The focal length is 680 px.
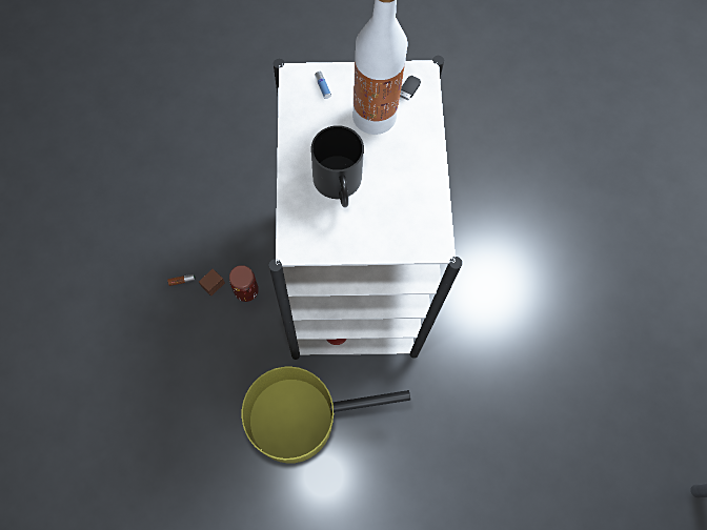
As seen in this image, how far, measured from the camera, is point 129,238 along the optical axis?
171.9 centimetres

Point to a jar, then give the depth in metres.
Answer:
(243, 283), 1.571 metres

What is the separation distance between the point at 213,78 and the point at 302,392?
3.060ft

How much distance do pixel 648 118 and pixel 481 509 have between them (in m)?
1.14

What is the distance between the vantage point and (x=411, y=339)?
163.6cm

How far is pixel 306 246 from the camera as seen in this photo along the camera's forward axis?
107.4 cm

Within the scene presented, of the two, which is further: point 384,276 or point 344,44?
point 344,44

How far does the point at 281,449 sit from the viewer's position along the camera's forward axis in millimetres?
1535

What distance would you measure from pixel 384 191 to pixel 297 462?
718mm

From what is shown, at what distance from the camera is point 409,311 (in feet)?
4.43

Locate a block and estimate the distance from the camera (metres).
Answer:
(211,282), 1.642 metres

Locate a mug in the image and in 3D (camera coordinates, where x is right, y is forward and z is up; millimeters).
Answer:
(337, 156), at (-27, 1130, 182)

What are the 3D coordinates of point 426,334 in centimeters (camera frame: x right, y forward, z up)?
(15.3, 143.2, -14.7)

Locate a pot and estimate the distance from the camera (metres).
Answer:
[297,412], 1.566 metres

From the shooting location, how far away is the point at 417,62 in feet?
3.96

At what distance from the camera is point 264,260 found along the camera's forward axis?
1706mm

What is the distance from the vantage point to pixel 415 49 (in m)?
1.95

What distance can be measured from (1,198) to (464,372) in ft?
4.20

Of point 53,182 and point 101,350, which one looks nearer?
point 101,350

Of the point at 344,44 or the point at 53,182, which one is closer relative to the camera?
the point at 53,182

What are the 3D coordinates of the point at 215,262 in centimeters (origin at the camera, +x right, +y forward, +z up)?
(-35.1, 170.1, 0.7)
